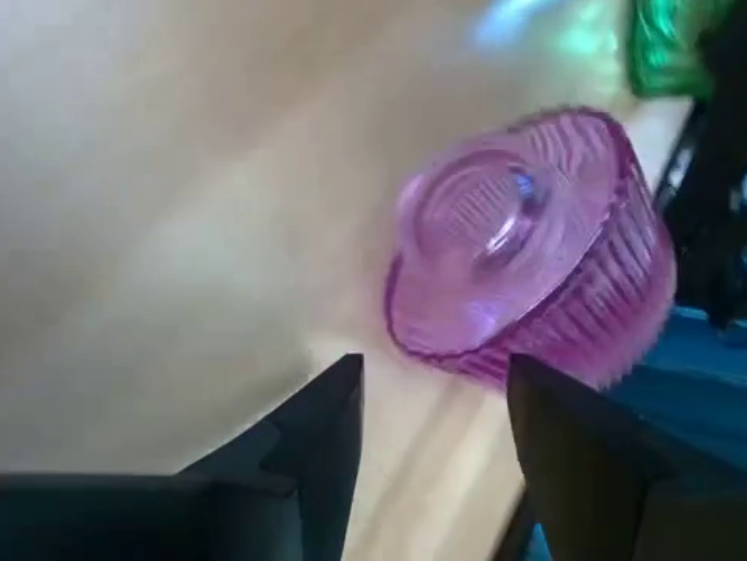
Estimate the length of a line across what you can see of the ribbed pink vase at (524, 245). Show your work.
Actual size ~ 7.0 cm
Edge pixels: (398, 240), (672, 252)
Size in pixels = sqrt((672 - 398)**2 + (252 - 240)**2) = 274 px
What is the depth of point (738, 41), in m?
0.132
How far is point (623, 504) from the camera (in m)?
0.063
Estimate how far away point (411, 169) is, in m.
0.123
